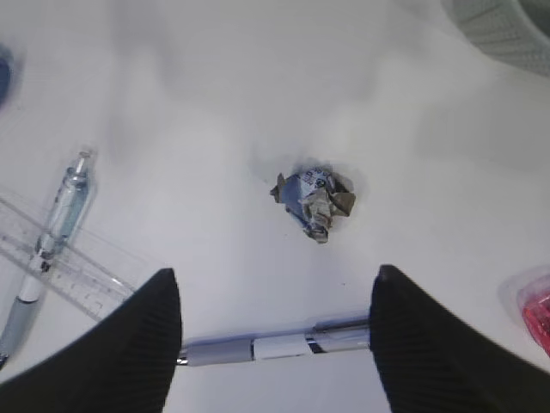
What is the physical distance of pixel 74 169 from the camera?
0.239 meters

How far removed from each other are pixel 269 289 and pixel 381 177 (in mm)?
89

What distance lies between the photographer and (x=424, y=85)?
0.703 ft

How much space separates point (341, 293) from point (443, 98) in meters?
0.118

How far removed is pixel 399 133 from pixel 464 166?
3.8 centimetres

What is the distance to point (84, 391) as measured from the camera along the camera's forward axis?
64mm

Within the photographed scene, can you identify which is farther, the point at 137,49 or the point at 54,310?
the point at 54,310

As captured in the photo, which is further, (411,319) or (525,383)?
(411,319)

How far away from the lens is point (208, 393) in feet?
0.853

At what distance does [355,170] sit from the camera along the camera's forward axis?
0.225m

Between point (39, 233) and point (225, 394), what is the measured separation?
0.146 m

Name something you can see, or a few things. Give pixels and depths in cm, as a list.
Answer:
- silver pen [267,348]: 23.9 cm
- paper [314,200]: 21.0 cm

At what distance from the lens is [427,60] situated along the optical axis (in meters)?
0.212

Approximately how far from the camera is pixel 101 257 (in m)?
0.248

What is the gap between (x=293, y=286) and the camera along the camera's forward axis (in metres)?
0.241

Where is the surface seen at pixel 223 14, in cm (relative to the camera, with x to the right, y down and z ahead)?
(-2.8, -9.1, 21.9)

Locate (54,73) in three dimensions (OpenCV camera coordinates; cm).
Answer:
(-12.1, -6.4, 23.2)

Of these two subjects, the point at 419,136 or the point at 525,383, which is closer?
the point at 525,383
